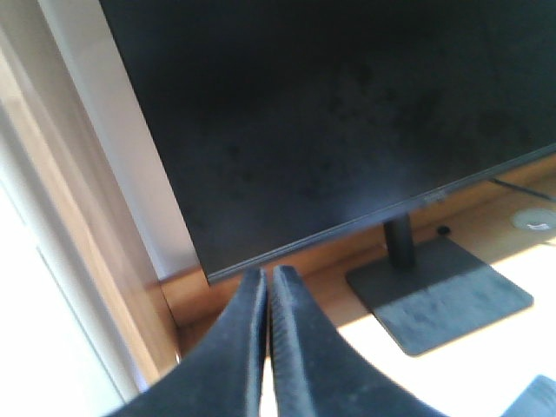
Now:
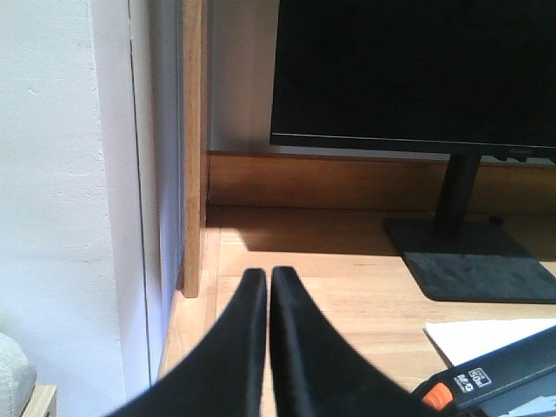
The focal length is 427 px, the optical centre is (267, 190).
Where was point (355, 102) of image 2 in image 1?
[272, 213]
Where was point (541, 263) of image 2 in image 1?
[496, 268]
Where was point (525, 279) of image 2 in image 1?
[486, 296]
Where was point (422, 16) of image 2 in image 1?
[299, 122]
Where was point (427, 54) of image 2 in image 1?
[317, 149]
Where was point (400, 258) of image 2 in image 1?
[372, 317]
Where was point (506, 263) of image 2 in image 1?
[466, 283]
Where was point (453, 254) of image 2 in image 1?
[417, 292]
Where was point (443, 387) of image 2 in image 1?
out of view
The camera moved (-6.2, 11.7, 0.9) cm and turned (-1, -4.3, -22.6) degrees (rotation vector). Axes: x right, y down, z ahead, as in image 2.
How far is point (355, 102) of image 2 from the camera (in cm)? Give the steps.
Match in image 1: (272, 213)
Lens distortion: small
Corrected for the turn = (272, 213) rotated by (1, 4.3, 22.6) degrees = (295, 212)
Shift in y = 212 - 102 = 110 px
Pixels from centre = 212 - 190 = 22 px
Depth = (focal length * move down - pixels from centre * move ahead) / shift = (427 * 11.7 - 22 * 0.9) / 110 = (4995.9 - 19.8) / 110 = 4976.1 / 110 = 45.2 cm
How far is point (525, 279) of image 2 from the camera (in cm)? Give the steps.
Match in image 1: (486, 296)
Lens distortion: small
Corrected for the turn = (486, 296) rotated by (1, 4.3, 22.6) degrees = (467, 377)
Shift in y = 377 - 279 = 98 px
Pixels from centre = 377 - 190 = 187 px
Depth = (focal length * move down - pixels from centre * move ahead) / shift = (427 * 11.7 - 187 * 0.9) / 98 = (4995.9 - 168.3) / 98 = 4827.6 / 98 = 49.3 cm
